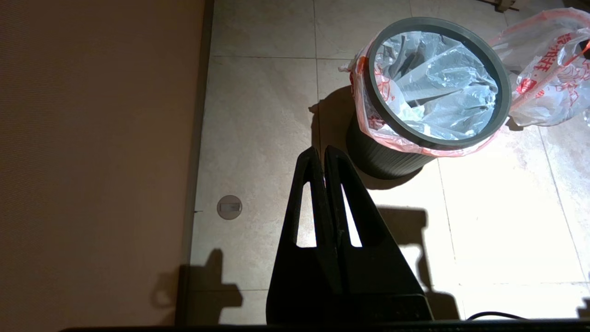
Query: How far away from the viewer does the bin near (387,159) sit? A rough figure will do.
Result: 62 cm
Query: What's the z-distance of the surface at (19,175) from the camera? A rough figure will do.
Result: 24 cm
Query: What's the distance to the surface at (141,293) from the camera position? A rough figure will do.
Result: 45 cm
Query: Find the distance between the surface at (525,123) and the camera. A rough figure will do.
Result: 76 cm
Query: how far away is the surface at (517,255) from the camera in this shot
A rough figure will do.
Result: 69 cm
